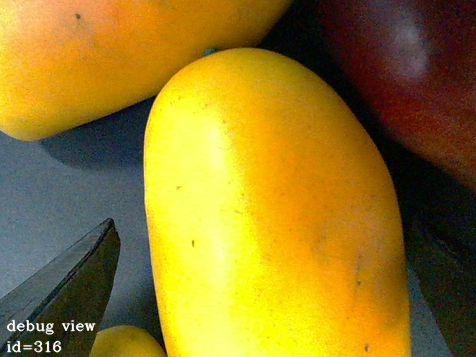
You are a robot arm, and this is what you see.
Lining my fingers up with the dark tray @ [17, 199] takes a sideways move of 8.4 cm left.
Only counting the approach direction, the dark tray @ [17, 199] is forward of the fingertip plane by 2.4 cm.
